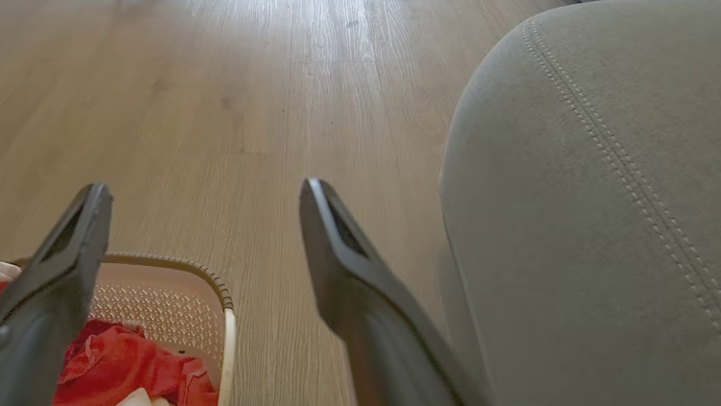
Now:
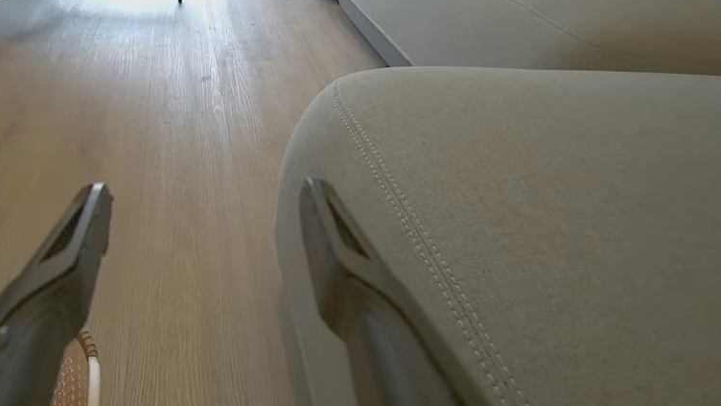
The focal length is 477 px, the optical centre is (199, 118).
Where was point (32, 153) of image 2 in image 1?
[179, 105]
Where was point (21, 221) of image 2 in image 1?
[174, 170]
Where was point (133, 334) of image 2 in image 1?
[286, 285]
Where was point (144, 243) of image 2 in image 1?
[293, 195]
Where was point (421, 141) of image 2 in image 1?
[651, 91]
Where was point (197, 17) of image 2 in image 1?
out of view
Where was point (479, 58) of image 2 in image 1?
out of view
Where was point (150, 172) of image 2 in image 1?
[295, 124]
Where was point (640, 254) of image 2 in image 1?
out of view
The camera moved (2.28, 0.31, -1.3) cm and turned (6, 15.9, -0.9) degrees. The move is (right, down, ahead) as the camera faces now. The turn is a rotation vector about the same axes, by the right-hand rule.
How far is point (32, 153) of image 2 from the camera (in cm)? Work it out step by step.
Same point in image 1: (179, 105)
Lens distortion: small
Corrected for the turn = (179, 105) rotated by (-6, -15.9, 0.9) degrees = (41, 155)
Shift in x = 41 - 32 = 9 px, too small to triangulate
Depth: about 94.0 cm
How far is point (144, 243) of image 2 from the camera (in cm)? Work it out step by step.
Same point in image 1: (293, 195)
Lens distortion: small
Corrected for the turn = (293, 195) rotated by (-6, -15.9, 0.9) degrees = (158, 246)
Shift in x = 158 - 144 = 14 px
Pixels from centre = 158 - 199 = -41 px
Depth = (focal length * move right - pixels from centre * move ahead) / shift = (477 * 2.28 - (-41) * (-1.3)) / 14 = (1087.56 - 53.3) / 14 = 1034.26 / 14 = 73.9 cm
